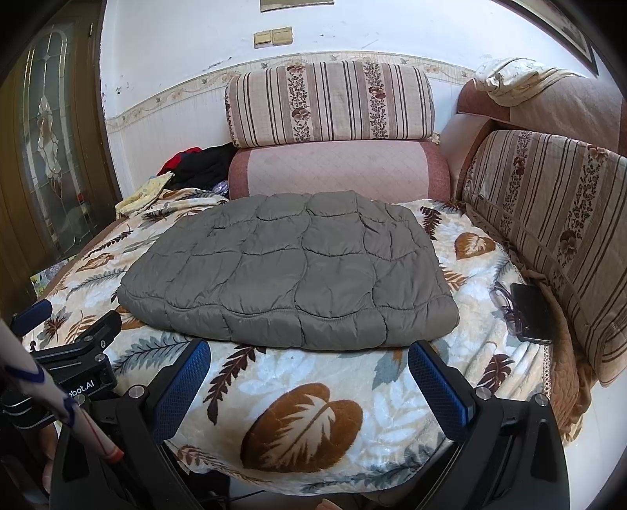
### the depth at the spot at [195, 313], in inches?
The spot at [195, 313] sits about 11.5 in away.

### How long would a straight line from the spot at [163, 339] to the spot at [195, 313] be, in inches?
~4.1 in

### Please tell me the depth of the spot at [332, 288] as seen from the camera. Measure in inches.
Its depth is about 11.6 in.

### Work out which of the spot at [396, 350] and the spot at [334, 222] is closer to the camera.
Going with the spot at [396, 350].

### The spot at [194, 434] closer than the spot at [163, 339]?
Yep

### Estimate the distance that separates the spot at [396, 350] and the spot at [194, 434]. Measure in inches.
Roughly 11.2 in.

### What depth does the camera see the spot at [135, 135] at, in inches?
Its depth is about 36.9 in.

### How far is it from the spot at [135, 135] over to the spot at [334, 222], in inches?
I get 53.5 in.

